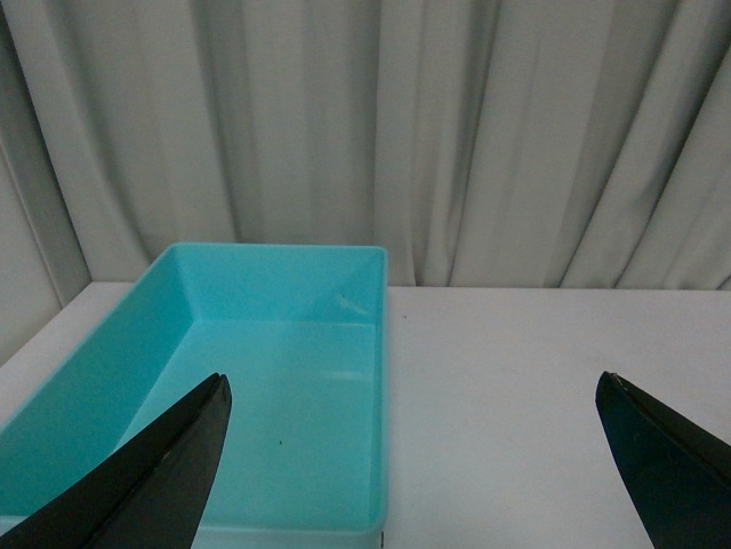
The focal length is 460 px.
[request] How far apart are the surface at 675,370 and the surface at 165,283 in real space, point to point (centimeters)? Digits only.
[reply] 56.5
[request] Which one is deeper in the image, the surface at 217,50 or the surface at 683,243?
[reply] surface at 683,243
[request] Tell me how far into the scene the surface at 399,404 sits, measured from the camera. [centimeters] Digits only.
[reply] 44.4
[request] Checking: how far is the surface at 165,283 from my camera right now (centimeters)? Digits only.
[reply] 49.0
[request] Can you measure the surface at 719,426 to the surface at 127,52 (centimeters)? Digits only.
[reply] 69.2
[request] How far does the surface at 127,52 lie from the point of view of this shot (centimeters)? Digits only.
[reply] 46.5
[request] How far back from the lens is the surface at 719,426 (centimeters)? Digits only.
[reply] 43.0
